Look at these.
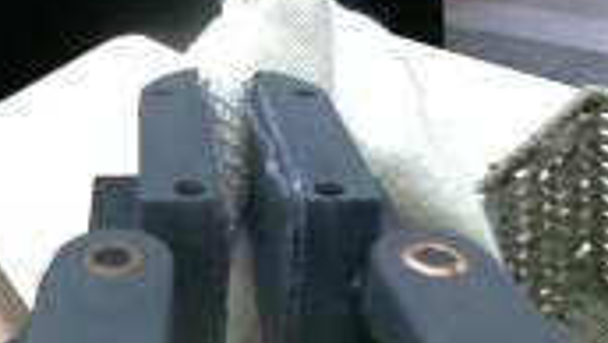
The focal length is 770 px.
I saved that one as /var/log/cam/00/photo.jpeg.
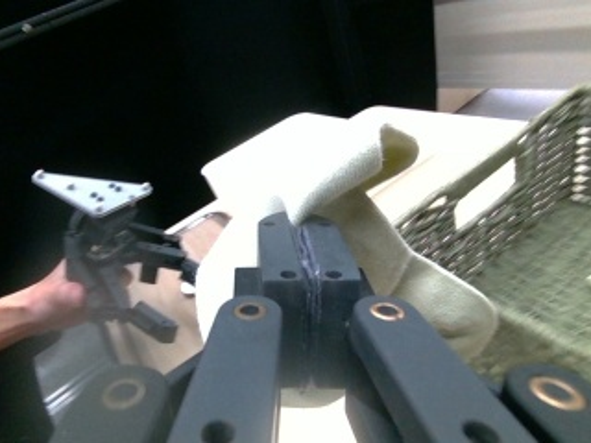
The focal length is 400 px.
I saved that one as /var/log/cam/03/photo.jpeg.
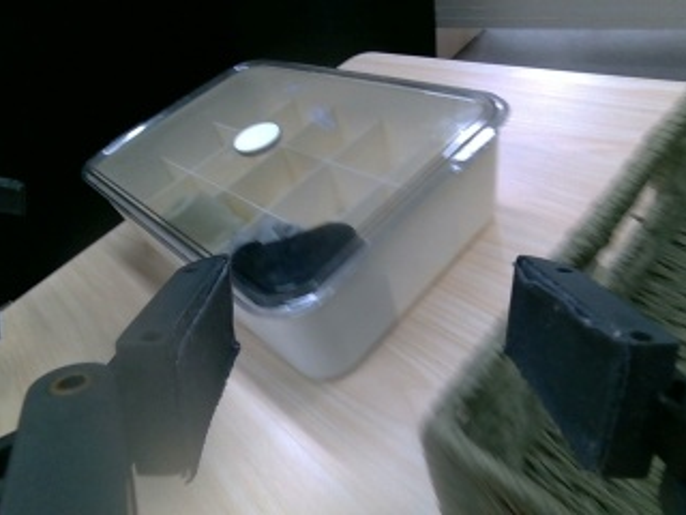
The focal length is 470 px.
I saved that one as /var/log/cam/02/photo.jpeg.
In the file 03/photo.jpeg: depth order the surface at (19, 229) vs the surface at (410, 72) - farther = surface at (410, 72)
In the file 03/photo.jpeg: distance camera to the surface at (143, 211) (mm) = 1369
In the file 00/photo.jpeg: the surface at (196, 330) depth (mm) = 82
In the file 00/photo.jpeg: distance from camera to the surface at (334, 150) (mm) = 89
